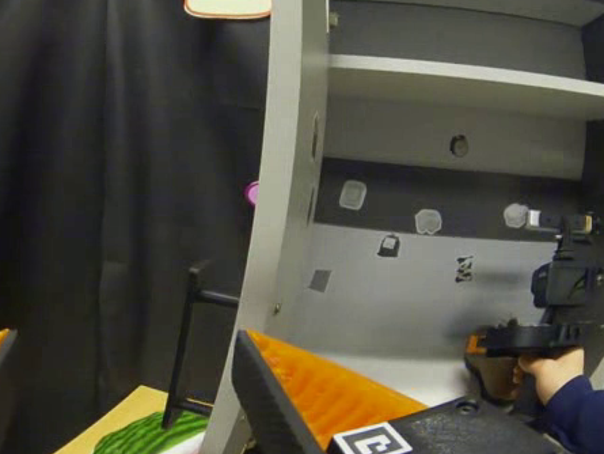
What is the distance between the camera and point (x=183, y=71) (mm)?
It's roughly 728 mm from the lens.

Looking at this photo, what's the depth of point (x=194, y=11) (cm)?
I'd say 69.5 cm.

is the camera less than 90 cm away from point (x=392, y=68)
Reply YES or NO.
YES

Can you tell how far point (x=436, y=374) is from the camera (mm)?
Roughly 668 mm.

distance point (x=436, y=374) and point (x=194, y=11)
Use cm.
83.6 cm or so.

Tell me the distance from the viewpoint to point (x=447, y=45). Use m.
Point (x=447, y=45) sits about 0.628 m away.

